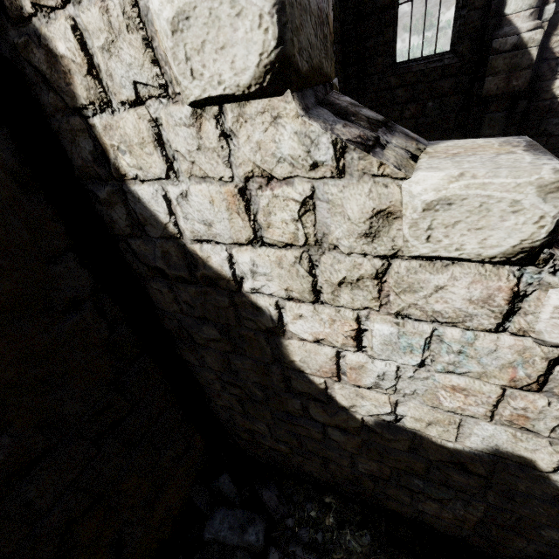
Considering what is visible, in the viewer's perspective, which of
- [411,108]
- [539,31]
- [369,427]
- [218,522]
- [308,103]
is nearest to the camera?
[308,103]

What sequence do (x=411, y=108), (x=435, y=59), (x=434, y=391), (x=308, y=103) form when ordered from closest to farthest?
1. (x=308, y=103)
2. (x=434, y=391)
3. (x=435, y=59)
4. (x=411, y=108)

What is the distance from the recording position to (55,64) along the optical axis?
1729 mm

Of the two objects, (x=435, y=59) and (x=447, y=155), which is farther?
(x=435, y=59)

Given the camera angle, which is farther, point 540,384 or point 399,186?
point 540,384

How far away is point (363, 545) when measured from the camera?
395cm

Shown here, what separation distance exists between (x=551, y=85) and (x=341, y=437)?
10803mm

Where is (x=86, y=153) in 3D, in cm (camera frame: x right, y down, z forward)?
(-144, -94, 208)

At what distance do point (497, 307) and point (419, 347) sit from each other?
0.57m

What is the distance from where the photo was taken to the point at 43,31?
1.63 meters

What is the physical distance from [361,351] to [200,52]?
217cm

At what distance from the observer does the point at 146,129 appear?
5.78 feet

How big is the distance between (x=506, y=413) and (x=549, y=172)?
5.84ft

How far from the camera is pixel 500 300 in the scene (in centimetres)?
156

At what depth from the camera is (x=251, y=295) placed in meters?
2.35

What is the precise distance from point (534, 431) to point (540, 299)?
4.15 ft

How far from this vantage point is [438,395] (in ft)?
7.25

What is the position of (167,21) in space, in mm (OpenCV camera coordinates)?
(-527, -1212, 1312)

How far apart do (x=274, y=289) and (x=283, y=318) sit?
312 mm

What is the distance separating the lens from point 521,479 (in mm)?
2445

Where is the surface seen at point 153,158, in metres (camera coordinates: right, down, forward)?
(-0.85, -0.81, 1.88)

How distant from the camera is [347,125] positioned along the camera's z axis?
1524 millimetres

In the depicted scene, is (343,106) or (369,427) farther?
(369,427)
